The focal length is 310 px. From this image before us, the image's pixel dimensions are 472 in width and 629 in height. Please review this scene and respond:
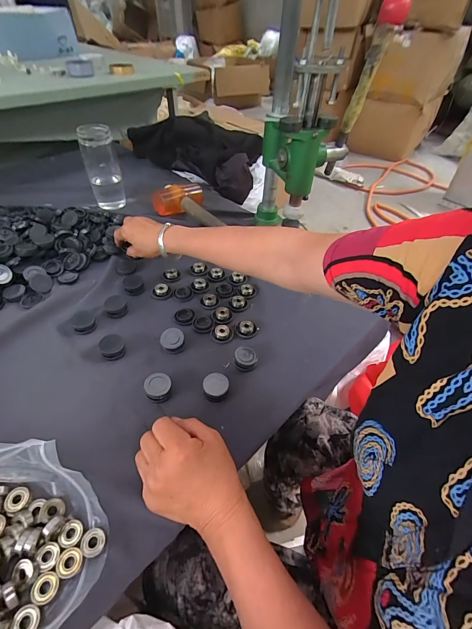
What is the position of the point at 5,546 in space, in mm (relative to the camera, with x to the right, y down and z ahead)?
(-206, 207, 275)

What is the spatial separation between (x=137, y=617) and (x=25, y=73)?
1.217 m

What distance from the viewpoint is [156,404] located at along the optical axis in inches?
15.09

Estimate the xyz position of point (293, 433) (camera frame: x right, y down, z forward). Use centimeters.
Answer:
(8.4, 17.4, 45.2)

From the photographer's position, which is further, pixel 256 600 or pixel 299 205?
pixel 299 205

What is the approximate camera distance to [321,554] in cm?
36.6

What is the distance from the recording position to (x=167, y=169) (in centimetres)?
86.4

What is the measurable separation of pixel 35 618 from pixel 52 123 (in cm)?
113.1

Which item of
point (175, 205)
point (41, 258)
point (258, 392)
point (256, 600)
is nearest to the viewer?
point (256, 600)

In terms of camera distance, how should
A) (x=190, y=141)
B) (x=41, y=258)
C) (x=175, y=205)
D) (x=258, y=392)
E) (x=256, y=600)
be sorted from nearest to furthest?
(x=256, y=600) < (x=258, y=392) < (x=41, y=258) < (x=175, y=205) < (x=190, y=141)

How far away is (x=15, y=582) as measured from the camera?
260 millimetres

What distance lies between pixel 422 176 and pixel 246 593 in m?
2.780

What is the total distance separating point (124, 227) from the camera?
53.9 centimetres

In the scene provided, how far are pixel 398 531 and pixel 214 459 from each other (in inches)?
6.48

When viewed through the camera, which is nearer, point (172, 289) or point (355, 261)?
point (355, 261)

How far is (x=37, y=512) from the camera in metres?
0.300

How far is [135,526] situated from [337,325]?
1.232 ft

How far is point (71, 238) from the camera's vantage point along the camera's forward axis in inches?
22.27

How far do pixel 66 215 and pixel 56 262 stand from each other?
142 mm

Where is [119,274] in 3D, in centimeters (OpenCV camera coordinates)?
(-20.9, -7.3, 55.3)

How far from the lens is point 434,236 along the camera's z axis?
0.236 metres

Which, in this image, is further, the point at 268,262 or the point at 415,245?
the point at 268,262

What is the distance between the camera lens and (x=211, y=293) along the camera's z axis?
0.529 metres
